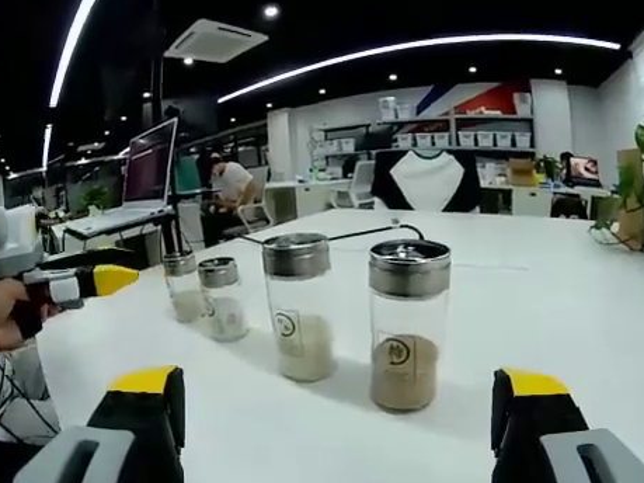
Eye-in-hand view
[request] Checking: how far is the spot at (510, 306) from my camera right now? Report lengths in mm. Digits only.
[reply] 317
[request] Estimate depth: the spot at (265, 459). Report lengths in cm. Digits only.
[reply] 15.4
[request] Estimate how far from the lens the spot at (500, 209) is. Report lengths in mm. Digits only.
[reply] 2627
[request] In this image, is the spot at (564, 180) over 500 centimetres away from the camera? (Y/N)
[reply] N
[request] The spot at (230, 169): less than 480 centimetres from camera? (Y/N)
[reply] Y
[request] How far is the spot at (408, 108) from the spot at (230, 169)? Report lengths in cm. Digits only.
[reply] 391.9
